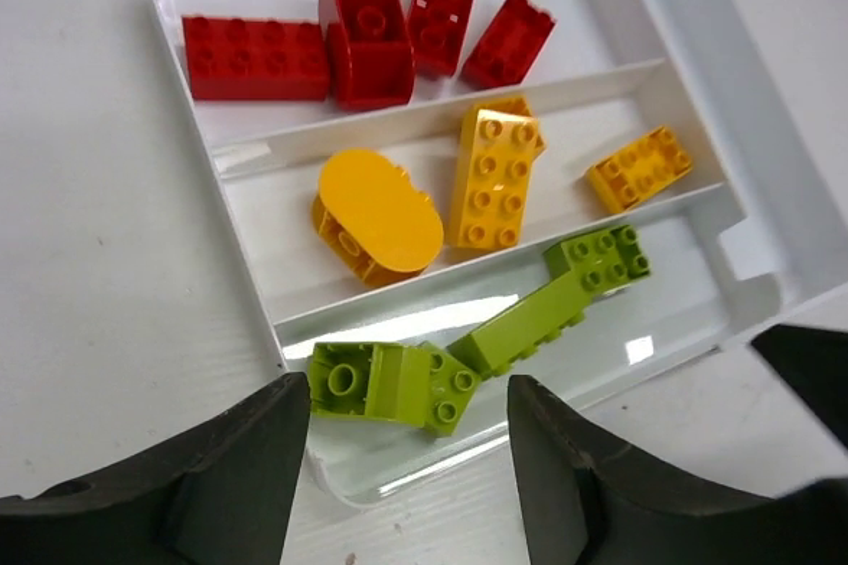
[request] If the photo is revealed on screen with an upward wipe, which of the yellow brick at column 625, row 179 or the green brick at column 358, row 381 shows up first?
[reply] The green brick.
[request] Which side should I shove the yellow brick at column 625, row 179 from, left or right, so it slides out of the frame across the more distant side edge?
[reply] Right.
